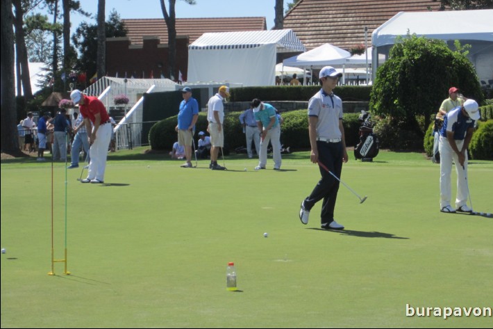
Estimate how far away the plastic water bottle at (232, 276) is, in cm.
728.5
